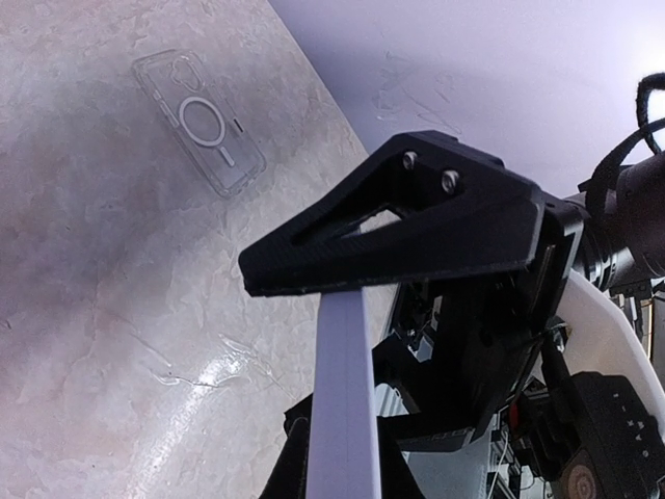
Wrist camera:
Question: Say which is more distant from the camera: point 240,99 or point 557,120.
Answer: point 557,120

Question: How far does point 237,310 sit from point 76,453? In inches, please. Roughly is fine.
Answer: 7

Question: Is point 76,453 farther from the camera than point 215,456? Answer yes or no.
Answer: no

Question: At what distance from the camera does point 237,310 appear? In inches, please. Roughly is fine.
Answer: 12

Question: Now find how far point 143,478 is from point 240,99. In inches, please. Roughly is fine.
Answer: 14

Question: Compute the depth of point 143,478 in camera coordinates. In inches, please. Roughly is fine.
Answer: 7

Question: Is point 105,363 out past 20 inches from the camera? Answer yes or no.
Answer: no

